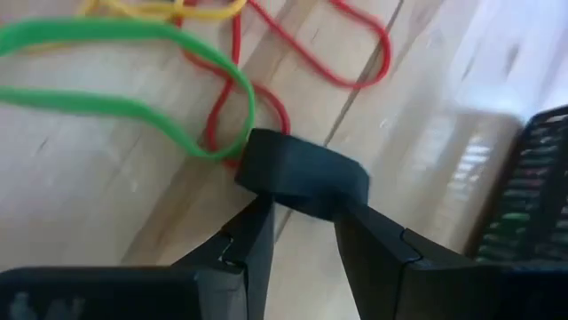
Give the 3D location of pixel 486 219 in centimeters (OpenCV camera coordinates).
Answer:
(11.4, 3.4, 16.0)

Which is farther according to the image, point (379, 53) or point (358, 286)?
point (379, 53)

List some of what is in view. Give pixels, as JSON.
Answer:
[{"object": "red band", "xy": [257, 98]}, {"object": "green band", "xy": [133, 70]}]

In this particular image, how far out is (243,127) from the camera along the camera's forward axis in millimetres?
105

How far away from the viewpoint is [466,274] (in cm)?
4.4

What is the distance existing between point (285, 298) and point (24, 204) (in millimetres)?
92

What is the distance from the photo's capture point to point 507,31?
0.168m

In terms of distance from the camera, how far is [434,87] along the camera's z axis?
0.145 meters

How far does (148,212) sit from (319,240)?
0.066 meters

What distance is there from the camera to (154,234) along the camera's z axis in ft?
0.310

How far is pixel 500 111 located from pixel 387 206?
98 millimetres

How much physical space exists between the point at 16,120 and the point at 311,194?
8.8 centimetres

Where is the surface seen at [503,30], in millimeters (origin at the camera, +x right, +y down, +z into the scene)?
(129, -74, 167)

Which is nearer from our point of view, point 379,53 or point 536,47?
point 379,53

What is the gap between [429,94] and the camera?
143mm

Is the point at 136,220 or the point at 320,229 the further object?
the point at 320,229

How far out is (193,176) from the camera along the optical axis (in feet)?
0.324

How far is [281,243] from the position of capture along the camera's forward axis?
0.113 meters
